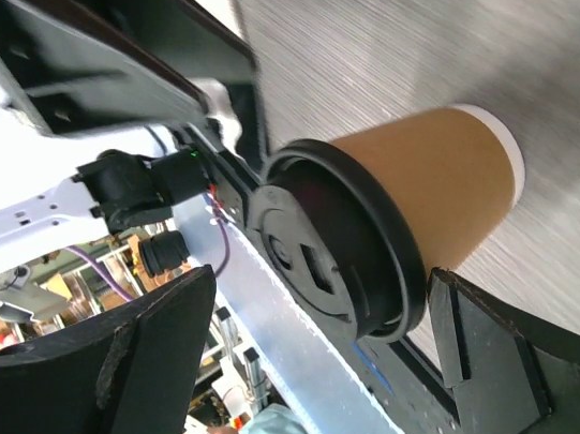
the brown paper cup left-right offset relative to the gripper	right: 5 cm
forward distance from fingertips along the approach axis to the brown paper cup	4 cm
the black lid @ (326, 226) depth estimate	14 cm
